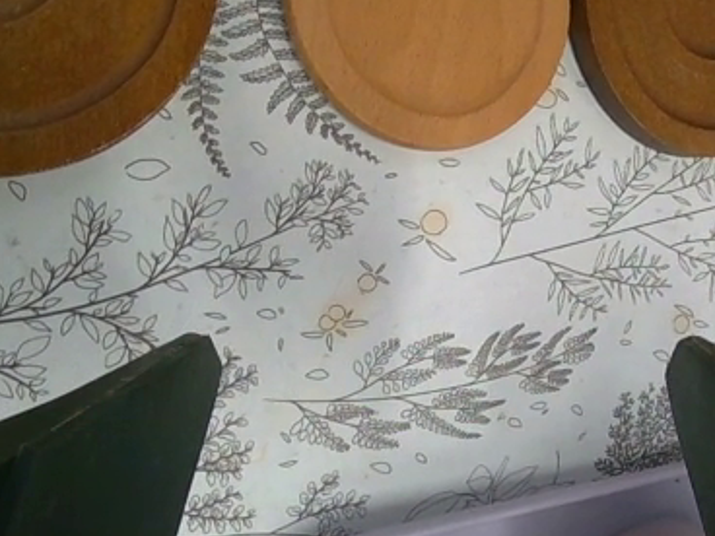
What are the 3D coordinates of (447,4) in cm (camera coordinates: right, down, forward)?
(2.7, -7.7, 21.8)

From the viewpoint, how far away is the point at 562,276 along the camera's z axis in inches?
9.75

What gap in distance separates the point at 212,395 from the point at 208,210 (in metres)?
0.07

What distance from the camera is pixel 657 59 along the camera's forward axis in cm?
23.9

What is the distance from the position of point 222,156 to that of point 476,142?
0.07 meters

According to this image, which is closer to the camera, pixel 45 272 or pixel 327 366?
pixel 45 272

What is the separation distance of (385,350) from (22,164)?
0.357 ft

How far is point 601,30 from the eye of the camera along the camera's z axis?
0.752 feet

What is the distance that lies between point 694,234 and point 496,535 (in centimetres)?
12.8

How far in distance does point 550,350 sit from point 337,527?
3.50 inches

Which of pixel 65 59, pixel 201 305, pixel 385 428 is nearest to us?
pixel 65 59

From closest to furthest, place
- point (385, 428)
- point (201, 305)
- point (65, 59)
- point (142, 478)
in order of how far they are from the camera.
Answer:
point (142, 478)
point (65, 59)
point (201, 305)
point (385, 428)

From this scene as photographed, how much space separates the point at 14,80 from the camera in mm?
185

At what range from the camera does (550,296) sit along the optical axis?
24.7cm

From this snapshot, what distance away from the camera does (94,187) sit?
201mm

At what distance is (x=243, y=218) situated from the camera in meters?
0.21

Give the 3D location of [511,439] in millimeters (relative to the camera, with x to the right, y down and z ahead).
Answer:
(52, 57, 248)

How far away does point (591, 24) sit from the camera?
0.23 metres

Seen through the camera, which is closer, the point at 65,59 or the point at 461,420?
the point at 65,59

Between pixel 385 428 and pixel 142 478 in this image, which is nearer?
pixel 142 478

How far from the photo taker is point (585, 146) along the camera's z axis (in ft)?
0.80

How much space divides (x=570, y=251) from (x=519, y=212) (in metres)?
0.02

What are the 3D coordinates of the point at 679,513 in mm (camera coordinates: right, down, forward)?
(120, 92, 270)
